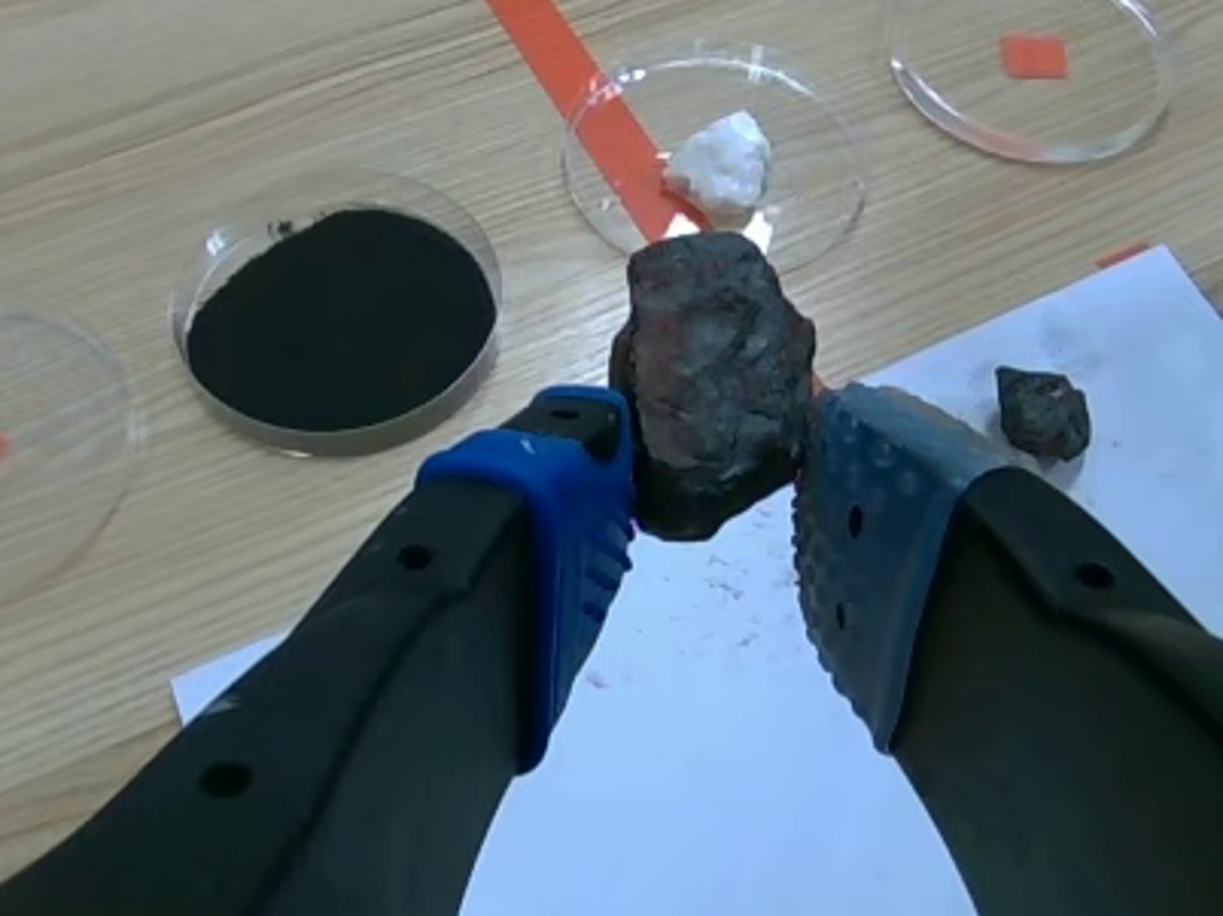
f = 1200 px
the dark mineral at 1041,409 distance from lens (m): 0.30
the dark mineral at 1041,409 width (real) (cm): 2
